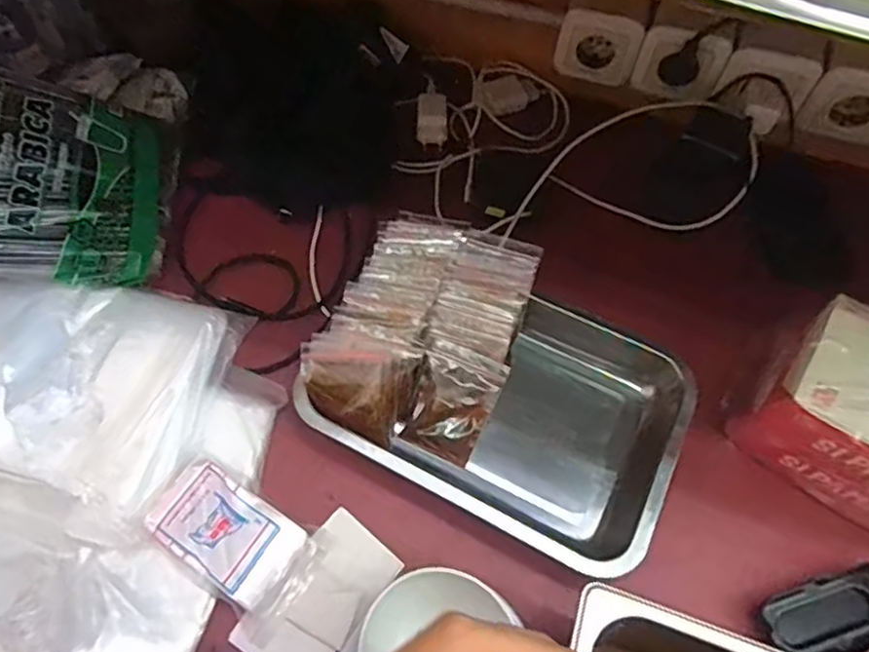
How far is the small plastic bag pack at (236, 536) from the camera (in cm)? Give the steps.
Endpoints: (161, 494), (284, 586)
Actual size ≈ 12.4 cm
Size in pixels = √((284 − 161)² + (586 − 494)²) = 154 px
Focal length ≈ 670 px
Depth = focal length × actual size / size in pixels = 670 × 12.4 / 154 = 53.9 cm
